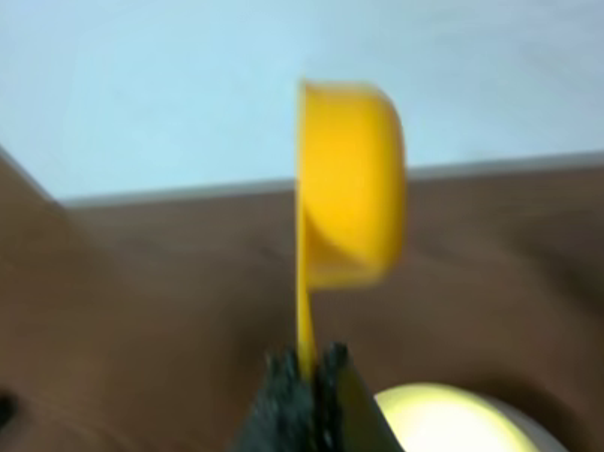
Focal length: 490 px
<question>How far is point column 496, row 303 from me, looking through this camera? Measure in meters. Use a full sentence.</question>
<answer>The range from the camera to point column 496, row 303 is 0.389m.</answer>
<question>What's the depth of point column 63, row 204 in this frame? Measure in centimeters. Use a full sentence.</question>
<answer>Measured from the camera, point column 63, row 204 is 86.2cm away.</answer>
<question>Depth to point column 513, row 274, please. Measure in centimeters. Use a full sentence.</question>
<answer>Looking through the camera, point column 513, row 274 is about 40.1cm away.</answer>
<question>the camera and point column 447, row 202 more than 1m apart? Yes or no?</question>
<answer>No.</answer>
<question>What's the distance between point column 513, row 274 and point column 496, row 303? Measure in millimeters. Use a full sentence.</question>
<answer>In the real scene, point column 513, row 274 and point column 496, row 303 are separated by 31mm, point to point.</answer>
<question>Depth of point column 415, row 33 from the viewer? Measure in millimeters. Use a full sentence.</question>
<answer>Point column 415, row 33 appears at a camera distance of 423mm.</answer>
